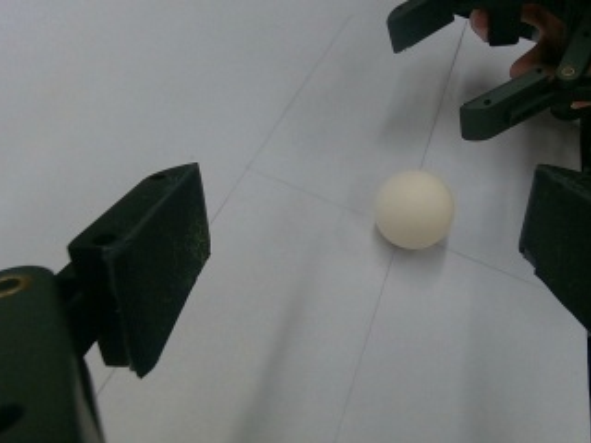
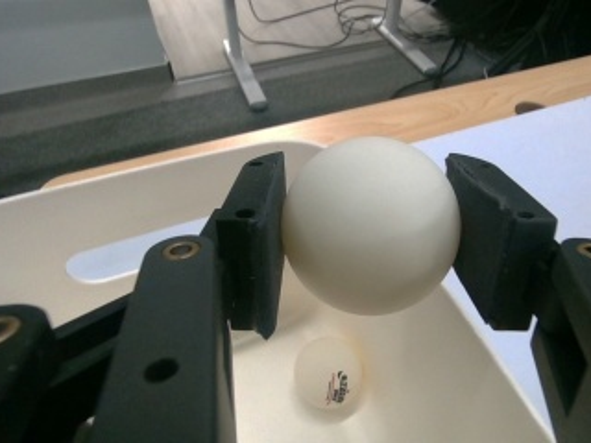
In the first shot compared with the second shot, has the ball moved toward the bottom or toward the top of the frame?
Toward the top
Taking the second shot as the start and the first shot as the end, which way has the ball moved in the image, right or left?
Right
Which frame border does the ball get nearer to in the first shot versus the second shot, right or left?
Right
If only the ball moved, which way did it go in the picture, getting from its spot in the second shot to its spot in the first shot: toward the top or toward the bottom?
Toward the top
